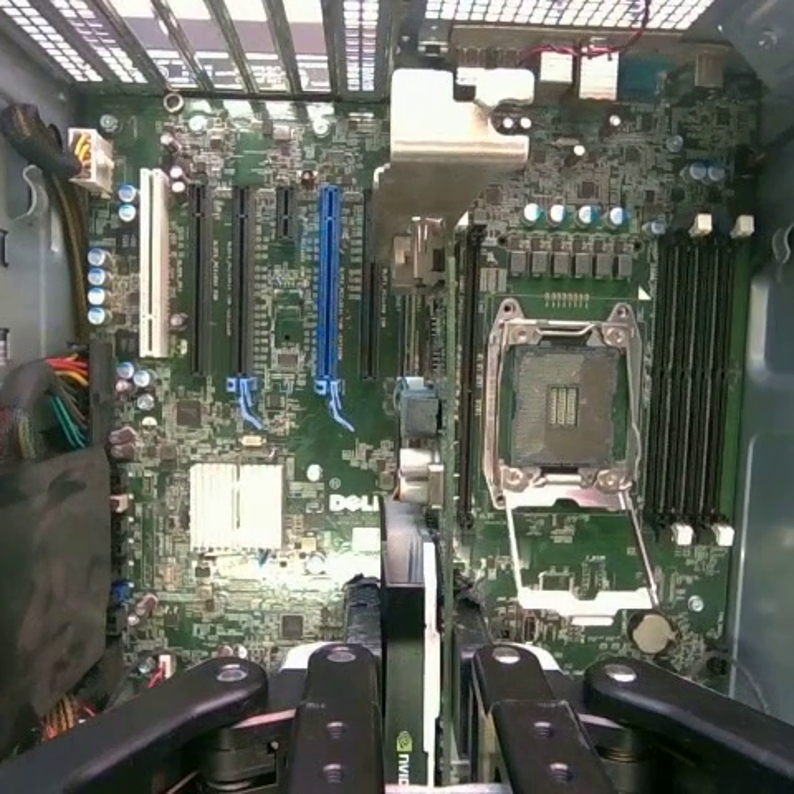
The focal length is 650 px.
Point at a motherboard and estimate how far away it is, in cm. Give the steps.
Position in the image: (275, 346)
Edge pixels: (120, 363), (738, 367)
Size in the image = sqrt((738 - 120)**2 + (367 - 363)**2) = 618 px
True size ~ 30.1 cm
Depth = focal length * true size / size in the image = 650 * 30.1 / 618 = 31.7 cm
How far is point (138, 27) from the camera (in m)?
0.243
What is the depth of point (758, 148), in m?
0.310
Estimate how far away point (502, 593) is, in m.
0.325
